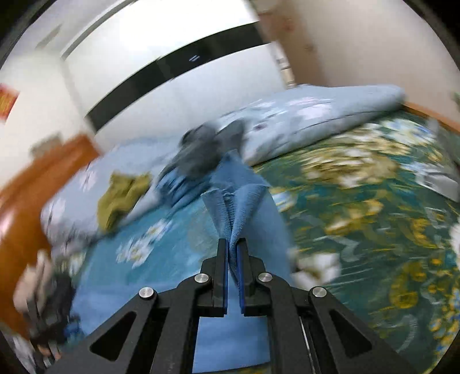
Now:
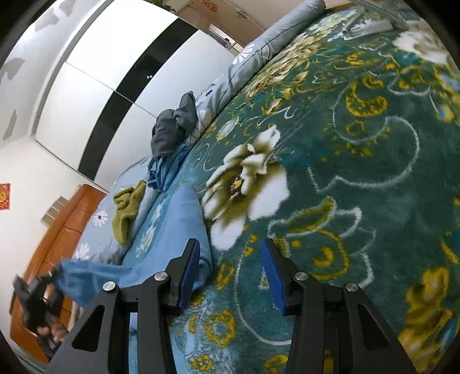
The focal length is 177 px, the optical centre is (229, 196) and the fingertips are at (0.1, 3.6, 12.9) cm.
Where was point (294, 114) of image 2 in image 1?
[359, 258]
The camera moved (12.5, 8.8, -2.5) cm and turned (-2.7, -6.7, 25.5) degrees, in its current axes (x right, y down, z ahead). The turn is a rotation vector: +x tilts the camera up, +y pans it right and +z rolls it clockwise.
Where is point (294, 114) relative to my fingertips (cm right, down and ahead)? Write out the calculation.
Same point in image 1: (359, 258)
Lens distortion: too large to triangulate
Depth ≈ 18.1 cm
Right of the camera ≈ 7.7 cm
Down from the camera ≈ -9.7 cm
Offset = (right, down, depth) - fingertips = (7.7, -9.7, 18.1) - (0.1, 3.6, 12.9) = (7.6, -13.3, 5.2) cm
Between the fingers? no
